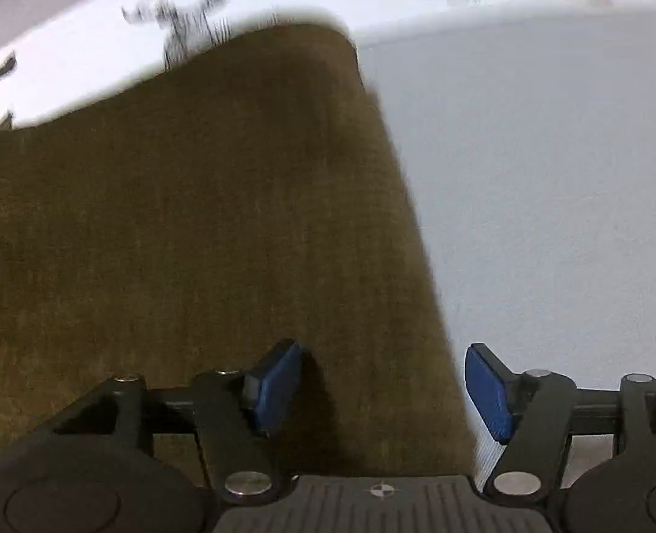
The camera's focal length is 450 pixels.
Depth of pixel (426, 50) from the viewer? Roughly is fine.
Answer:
30 cm
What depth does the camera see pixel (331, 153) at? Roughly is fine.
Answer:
19 cm
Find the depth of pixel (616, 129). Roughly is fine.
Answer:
23 cm
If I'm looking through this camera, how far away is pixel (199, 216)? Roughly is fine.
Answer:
19 cm
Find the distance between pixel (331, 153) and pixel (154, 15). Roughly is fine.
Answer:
37 cm
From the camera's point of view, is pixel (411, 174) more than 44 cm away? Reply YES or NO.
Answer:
NO
